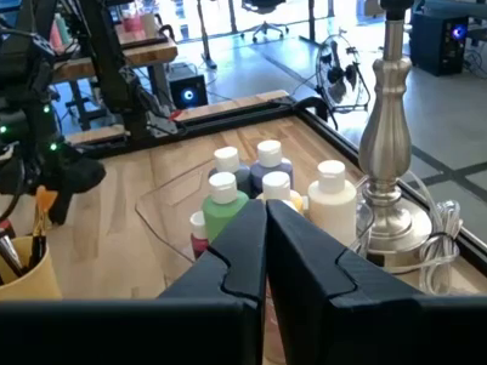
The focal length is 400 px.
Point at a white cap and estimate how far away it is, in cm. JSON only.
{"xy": [221, 180], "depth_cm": 39.7}
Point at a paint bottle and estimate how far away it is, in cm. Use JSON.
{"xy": [270, 163], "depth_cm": 44.4}
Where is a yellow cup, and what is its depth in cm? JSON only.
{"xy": [35, 286], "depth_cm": 41.0}
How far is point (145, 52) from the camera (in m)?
1.690
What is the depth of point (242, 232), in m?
0.083
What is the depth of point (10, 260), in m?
0.441
